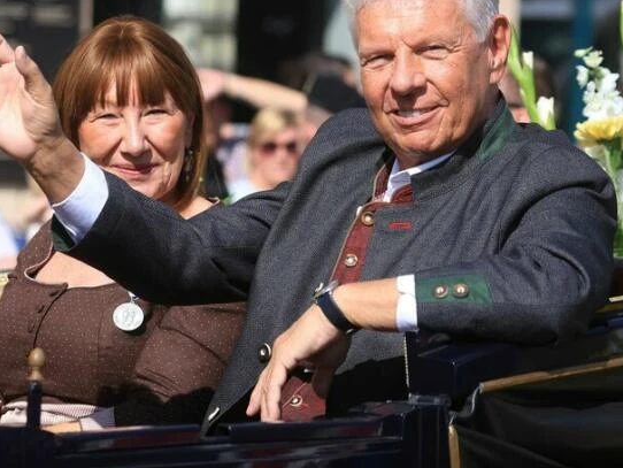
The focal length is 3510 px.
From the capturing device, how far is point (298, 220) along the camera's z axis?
6289 mm

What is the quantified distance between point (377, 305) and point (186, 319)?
153 cm

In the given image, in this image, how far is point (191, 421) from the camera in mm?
6653

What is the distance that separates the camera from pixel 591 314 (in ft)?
17.6

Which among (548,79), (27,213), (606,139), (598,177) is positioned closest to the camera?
(598,177)

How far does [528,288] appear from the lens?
5.21 metres

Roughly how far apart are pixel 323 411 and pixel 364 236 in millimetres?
391

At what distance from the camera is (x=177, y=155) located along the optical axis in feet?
24.3

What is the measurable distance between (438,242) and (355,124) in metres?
0.80

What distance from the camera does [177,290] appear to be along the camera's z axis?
620 cm

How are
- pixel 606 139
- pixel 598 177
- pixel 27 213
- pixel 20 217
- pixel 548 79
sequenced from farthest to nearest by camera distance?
pixel 20 217
pixel 27 213
pixel 548 79
pixel 606 139
pixel 598 177

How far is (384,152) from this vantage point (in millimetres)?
6360

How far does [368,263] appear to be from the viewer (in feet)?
19.3

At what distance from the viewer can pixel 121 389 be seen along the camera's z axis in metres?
6.79

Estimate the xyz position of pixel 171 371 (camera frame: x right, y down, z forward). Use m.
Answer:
(-0.26, 0.26, 6.63)

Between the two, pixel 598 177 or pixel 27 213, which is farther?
pixel 27 213

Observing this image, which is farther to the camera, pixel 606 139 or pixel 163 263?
pixel 606 139

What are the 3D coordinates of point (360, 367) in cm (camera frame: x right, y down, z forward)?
(8, 22, 574)

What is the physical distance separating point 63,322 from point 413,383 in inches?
71.2

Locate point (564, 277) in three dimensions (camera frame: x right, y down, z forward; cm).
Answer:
(38, 7, 525)

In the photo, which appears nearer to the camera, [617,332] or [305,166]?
[617,332]

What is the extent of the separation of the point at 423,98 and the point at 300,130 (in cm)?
812

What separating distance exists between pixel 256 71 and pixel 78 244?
15.2m
